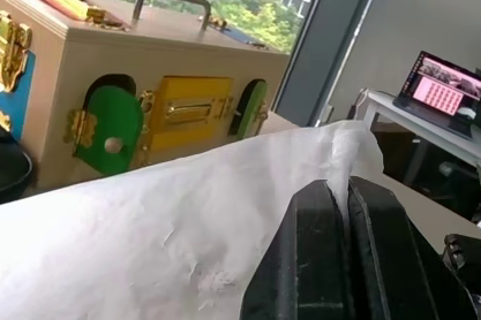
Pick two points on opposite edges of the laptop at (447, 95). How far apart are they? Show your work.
Physical size ≈ 27.2 cm
Opposite edges: (407, 78), (479, 109)
Apparent size = √((479 - 407)² + (109 - 78)²) = 78 px
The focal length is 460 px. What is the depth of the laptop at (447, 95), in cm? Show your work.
Depth = focal length × physical size / apparent size = 460 × 27.2 / 78 = 160.4 cm
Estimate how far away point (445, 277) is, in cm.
6.6
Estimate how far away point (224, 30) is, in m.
0.533
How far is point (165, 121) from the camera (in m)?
0.423
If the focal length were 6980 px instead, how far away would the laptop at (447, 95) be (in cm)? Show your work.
Depth = focal length × physical size / apparent size = 6980 × 27.2 / 78 = 2434.1 cm
